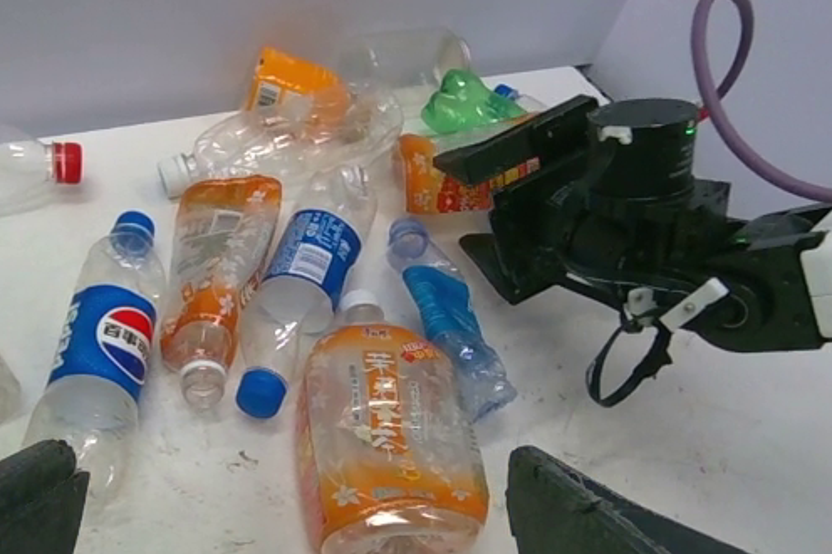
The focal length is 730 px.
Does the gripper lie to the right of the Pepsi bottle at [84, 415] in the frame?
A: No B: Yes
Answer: B
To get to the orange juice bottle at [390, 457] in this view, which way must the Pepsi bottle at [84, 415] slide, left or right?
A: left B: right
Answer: B
